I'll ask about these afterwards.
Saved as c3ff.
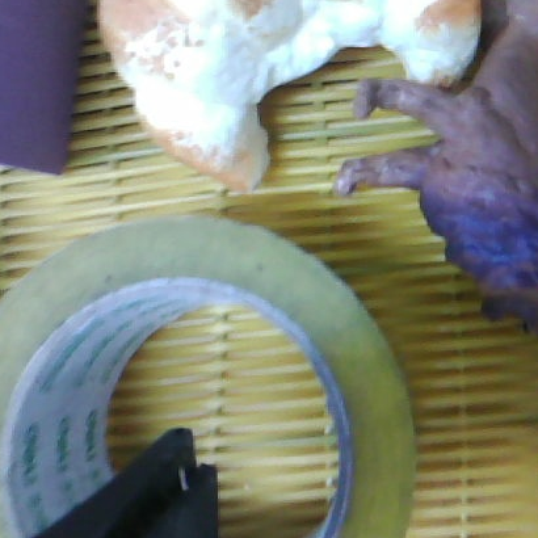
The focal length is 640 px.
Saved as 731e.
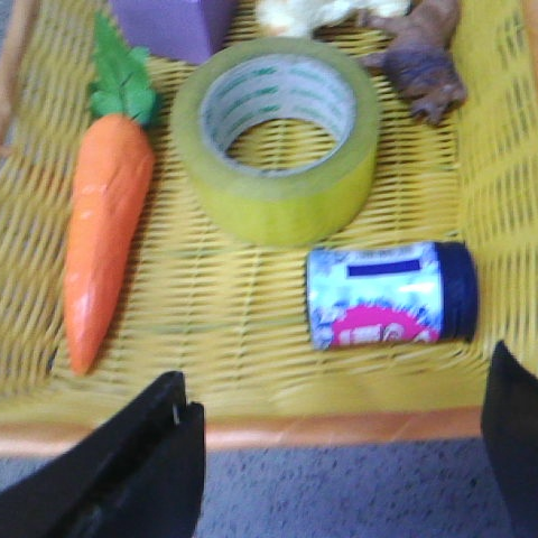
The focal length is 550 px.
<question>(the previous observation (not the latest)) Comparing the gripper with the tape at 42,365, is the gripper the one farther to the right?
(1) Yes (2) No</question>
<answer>(1)</answer>
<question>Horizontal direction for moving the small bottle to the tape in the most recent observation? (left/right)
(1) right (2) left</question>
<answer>(2)</answer>
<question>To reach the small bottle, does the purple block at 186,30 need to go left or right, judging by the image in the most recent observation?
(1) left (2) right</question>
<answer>(2)</answer>
